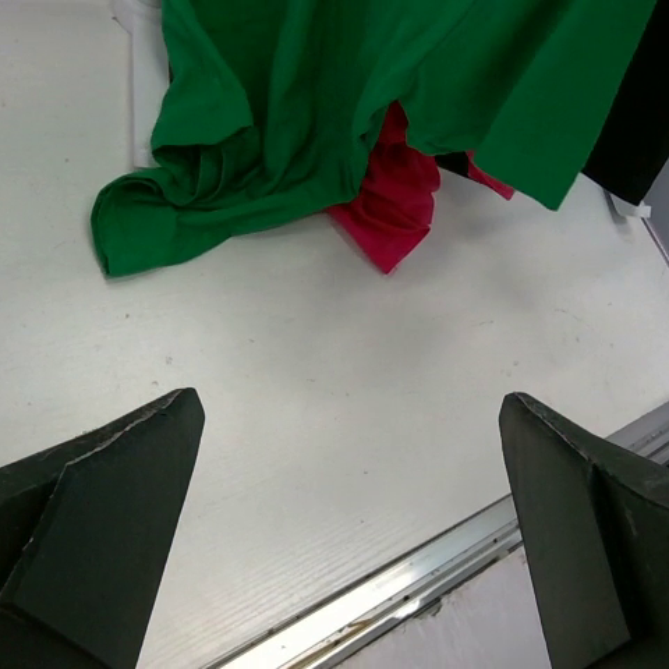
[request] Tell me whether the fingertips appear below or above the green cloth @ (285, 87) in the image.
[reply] Below
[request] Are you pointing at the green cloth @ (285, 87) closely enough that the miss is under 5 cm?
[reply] No
